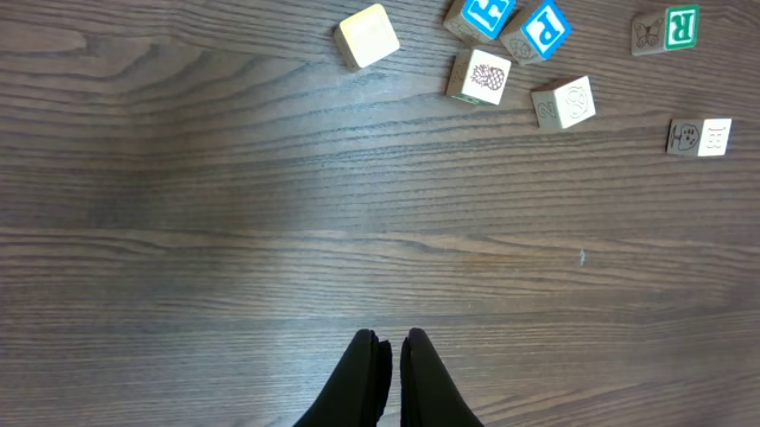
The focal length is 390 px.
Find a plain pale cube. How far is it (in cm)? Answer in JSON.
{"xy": [563, 100], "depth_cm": 28.0}
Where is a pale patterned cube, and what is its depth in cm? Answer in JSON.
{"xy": [481, 69], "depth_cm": 26.1}
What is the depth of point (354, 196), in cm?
29.3
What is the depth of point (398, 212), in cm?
30.4
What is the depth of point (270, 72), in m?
0.259
